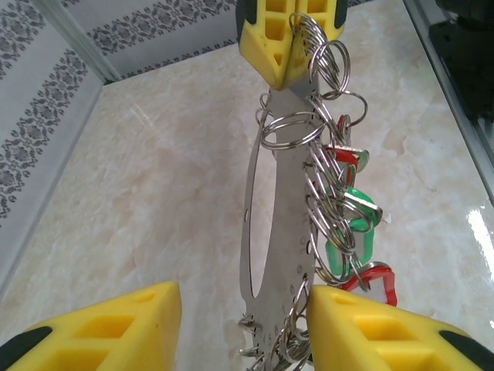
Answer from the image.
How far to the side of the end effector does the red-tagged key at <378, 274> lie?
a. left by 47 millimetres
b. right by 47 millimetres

b

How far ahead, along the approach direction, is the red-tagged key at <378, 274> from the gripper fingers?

13 millimetres

